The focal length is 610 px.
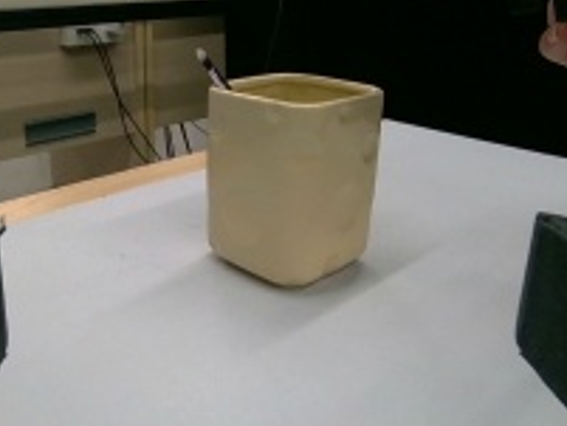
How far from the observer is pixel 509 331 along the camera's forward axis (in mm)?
334

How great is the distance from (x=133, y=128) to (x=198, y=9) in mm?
433

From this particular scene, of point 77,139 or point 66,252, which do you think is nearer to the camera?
point 66,252

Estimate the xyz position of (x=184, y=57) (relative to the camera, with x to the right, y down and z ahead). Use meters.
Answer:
(-0.287, -0.446, 1.735)

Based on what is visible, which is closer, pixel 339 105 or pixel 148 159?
pixel 339 105

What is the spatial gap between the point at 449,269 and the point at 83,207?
267mm

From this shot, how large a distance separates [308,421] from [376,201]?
270 mm

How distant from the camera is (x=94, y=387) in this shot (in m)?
0.27

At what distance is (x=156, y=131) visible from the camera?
5.795 feet

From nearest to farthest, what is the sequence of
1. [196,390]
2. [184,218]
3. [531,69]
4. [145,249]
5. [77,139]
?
1. [196,390]
2. [145,249]
3. [184,218]
4. [531,69]
5. [77,139]

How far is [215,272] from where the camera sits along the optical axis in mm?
375

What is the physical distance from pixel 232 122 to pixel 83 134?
4.506 feet

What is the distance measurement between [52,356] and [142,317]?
2.13 inches

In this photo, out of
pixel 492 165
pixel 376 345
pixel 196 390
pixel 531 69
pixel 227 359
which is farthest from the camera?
pixel 531 69

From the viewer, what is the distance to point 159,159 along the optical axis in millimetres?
1835

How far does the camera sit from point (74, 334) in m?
0.30

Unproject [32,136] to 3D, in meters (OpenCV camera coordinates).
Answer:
(-0.647, -0.196, 1.503)

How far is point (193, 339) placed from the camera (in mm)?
307

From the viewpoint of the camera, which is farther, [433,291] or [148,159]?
[148,159]

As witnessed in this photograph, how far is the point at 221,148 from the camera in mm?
351

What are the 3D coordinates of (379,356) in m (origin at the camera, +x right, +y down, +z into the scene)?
(0.045, 0.070, 0.307)

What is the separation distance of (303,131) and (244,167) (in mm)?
43

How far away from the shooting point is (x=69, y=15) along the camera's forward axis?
3.863ft
